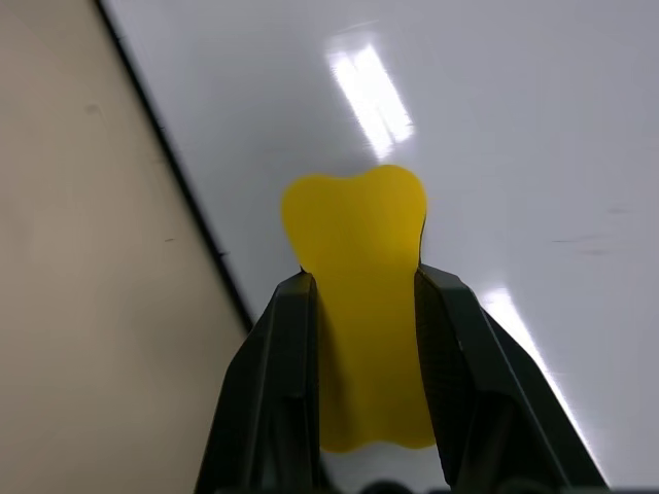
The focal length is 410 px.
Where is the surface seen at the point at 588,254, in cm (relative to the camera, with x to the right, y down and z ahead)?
(7.8, 0.2, 11.8)

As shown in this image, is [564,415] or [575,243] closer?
[564,415]

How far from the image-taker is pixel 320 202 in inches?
3.82

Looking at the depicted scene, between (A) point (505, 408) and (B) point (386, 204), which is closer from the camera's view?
(A) point (505, 408)

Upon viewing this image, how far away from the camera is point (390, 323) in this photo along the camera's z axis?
9.3 cm

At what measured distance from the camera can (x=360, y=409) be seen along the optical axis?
0.092m

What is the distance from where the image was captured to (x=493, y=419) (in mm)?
62

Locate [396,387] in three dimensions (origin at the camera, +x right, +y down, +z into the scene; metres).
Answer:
(0.016, 0.032, 0.092)

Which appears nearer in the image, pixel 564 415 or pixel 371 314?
pixel 564 415

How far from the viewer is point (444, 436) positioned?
7.6 centimetres

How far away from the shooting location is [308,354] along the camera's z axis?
67 mm

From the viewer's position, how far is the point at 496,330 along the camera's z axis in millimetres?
70

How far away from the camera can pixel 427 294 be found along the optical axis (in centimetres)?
8.4

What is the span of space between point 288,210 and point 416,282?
0.034 metres

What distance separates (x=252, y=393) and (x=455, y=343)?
0.034 meters

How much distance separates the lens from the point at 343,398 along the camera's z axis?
0.092 meters

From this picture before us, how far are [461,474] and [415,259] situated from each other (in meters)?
0.045

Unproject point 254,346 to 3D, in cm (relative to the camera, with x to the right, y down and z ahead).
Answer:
(-1.2, 1.7, 7.1)
